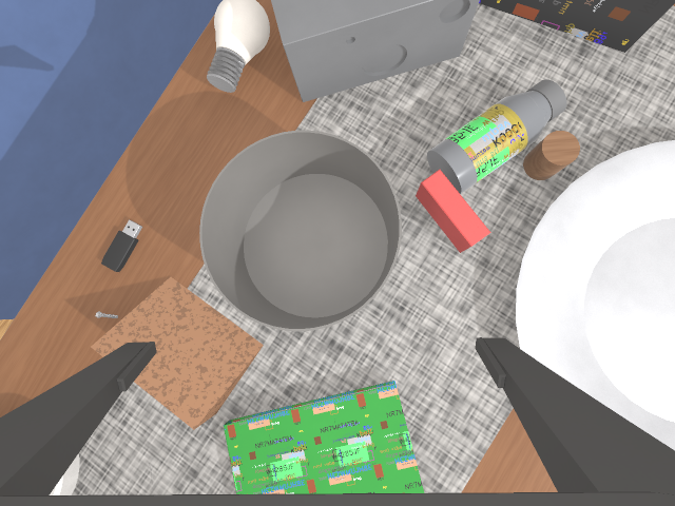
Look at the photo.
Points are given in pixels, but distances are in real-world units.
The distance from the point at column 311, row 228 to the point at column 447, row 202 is 11.2 centimetres.
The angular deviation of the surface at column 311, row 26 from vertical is 90°.
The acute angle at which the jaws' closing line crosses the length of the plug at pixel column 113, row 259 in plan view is 61°.
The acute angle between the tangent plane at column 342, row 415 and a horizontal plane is 0°.
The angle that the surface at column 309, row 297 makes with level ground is 0°.
